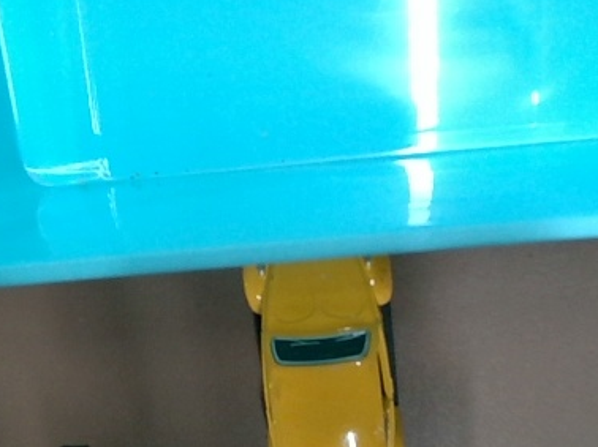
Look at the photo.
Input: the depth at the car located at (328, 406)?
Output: Depth: 7.4 inches.
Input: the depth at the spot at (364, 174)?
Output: Depth: 7.2 inches.
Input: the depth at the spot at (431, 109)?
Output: Depth: 7.9 inches.
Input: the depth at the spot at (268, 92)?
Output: Depth: 8.1 inches.
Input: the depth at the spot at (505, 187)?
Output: Depth: 5.7 inches.
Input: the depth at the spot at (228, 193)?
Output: Depth: 6.9 inches.
